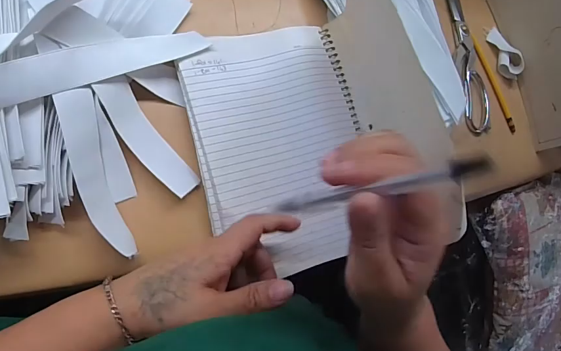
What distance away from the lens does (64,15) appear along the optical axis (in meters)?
0.258

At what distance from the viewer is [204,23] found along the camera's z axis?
13.28 inches

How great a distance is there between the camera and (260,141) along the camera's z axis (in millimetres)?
324

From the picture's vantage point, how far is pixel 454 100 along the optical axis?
373 mm

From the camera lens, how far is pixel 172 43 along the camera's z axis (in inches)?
12.24

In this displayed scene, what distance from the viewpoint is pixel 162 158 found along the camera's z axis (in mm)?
295

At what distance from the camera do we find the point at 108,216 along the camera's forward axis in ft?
0.887

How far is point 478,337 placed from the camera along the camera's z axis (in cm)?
54.2

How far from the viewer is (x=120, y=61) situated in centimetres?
27.9
